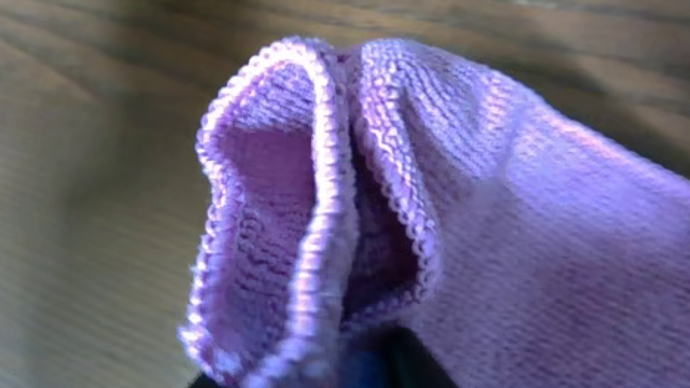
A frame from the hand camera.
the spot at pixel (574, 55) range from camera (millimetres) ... 156
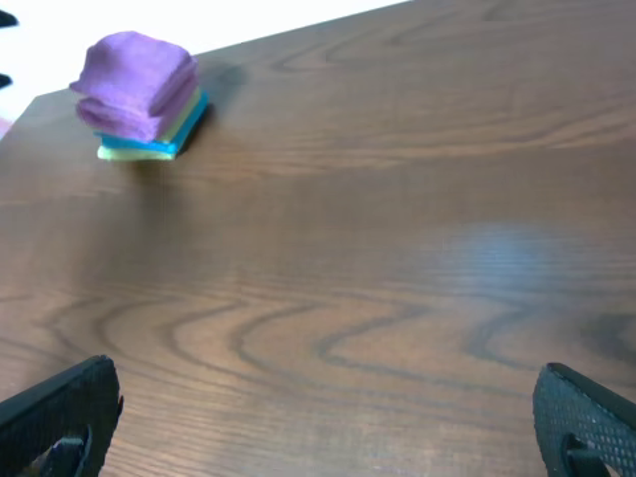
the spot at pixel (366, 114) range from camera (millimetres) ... 567
